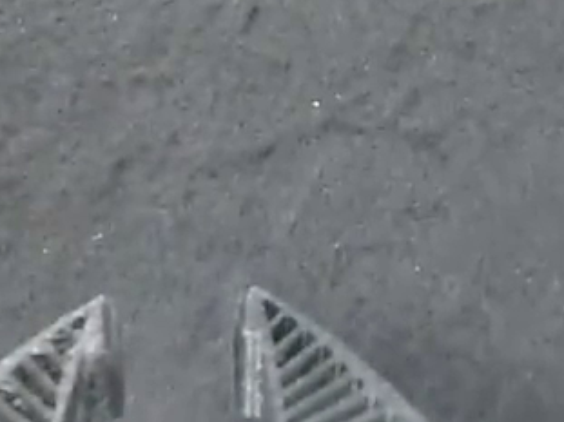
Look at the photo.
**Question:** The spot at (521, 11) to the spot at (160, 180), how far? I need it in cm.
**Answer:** 8.6 cm

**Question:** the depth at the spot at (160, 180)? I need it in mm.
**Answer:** 168 mm

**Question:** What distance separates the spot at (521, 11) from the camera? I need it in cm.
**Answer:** 18.5 cm

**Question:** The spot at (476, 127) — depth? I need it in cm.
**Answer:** 17.8 cm

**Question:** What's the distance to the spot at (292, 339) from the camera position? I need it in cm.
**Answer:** 12.1 cm

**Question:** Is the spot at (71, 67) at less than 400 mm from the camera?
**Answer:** yes

